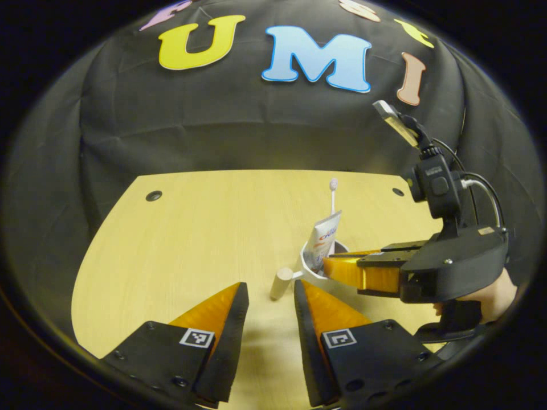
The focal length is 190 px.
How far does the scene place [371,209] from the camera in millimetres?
529

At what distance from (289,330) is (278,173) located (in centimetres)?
58.9

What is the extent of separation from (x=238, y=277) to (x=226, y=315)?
260 millimetres

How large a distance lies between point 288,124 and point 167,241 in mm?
556

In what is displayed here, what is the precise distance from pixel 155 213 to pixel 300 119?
1.923 feet

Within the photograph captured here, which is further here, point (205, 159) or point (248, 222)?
point (205, 159)

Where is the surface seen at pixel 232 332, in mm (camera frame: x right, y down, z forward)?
(-23, 82, 77)

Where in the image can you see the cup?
(303, 270)

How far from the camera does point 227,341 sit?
6.7 centimetres

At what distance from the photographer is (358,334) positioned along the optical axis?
0.194 ft

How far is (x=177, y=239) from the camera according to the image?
0.399m

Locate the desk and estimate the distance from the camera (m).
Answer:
(183, 228), 0.431 m

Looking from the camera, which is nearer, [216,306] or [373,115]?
[216,306]

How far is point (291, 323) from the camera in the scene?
0.261 metres

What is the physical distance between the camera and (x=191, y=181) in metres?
0.612

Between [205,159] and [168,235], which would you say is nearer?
[168,235]

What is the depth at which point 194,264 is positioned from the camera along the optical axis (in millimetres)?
349

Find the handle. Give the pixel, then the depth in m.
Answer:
(282, 282), 0.253 m

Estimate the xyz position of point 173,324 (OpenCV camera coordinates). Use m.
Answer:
(-0.060, 0.080, 0.073)

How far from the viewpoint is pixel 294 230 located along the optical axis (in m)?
0.450
